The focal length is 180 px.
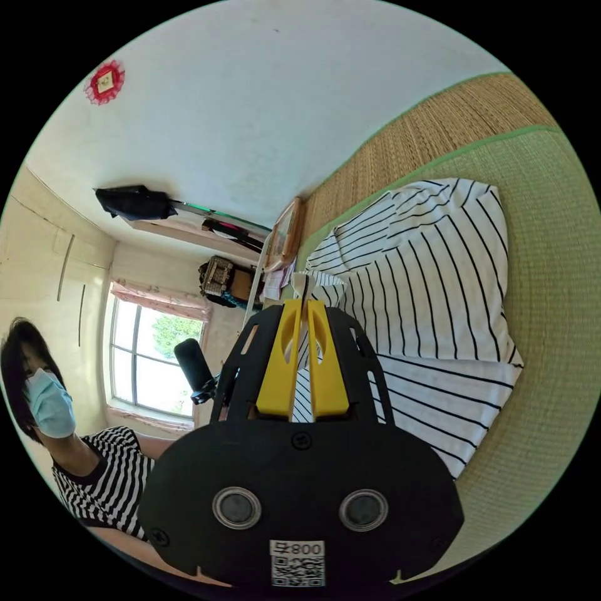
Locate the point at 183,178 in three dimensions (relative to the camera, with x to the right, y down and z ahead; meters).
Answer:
(-0.651, -0.695, 0.681)

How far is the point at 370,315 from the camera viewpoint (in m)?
0.30

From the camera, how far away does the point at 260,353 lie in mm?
78

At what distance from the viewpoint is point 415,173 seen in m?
0.24

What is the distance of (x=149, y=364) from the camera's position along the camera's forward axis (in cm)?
257.9

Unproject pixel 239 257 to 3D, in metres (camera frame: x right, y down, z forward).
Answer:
(-0.793, -0.598, 2.080)

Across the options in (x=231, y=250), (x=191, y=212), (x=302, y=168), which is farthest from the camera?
(x=231, y=250)

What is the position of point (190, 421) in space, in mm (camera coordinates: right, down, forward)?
(-2428, 2496, 2868)

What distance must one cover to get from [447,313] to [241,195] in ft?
3.43

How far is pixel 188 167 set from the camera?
0.60m

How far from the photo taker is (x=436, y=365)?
0.18 metres

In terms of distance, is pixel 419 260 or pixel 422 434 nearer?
pixel 422 434

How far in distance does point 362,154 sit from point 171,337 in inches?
142.85

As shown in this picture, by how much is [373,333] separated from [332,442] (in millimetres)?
268

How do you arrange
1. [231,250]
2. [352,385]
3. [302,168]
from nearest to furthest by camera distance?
[352,385], [302,168], [231,250]

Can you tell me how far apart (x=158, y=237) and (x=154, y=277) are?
0.96 m

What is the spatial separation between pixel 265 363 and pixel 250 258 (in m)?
2.22

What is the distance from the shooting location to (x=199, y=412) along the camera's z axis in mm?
2805

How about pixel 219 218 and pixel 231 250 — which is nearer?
pixel 219 218

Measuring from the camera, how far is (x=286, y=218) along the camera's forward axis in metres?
0.84

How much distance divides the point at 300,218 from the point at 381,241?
1.782 ft

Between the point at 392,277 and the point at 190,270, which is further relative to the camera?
the point at 190,270

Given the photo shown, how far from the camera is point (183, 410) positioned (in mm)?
2890
